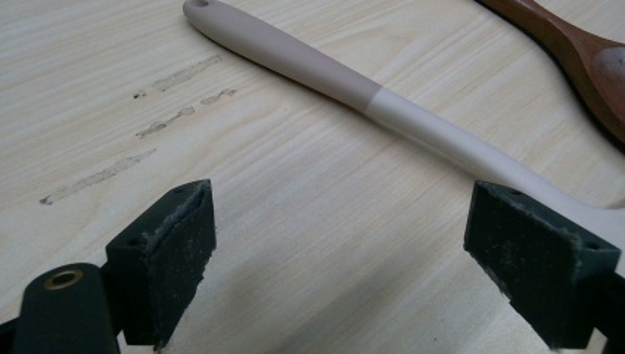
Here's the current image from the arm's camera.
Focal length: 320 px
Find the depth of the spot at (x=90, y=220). 128 millimeters
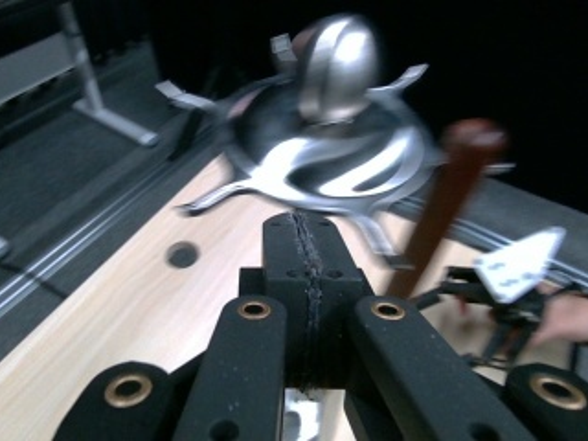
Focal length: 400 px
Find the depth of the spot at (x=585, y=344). 470 millimeters
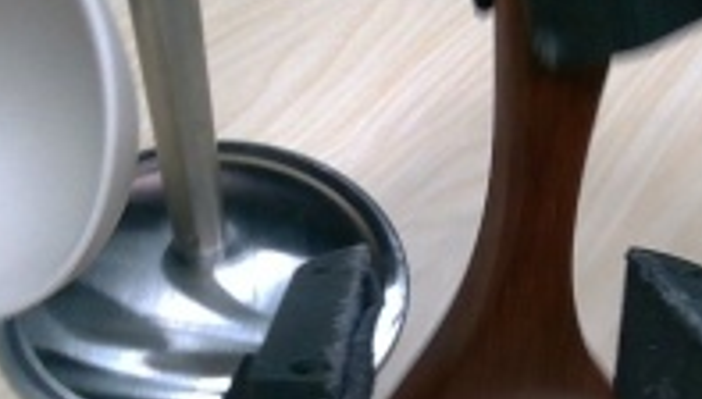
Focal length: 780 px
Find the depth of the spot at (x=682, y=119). 381 millimeters
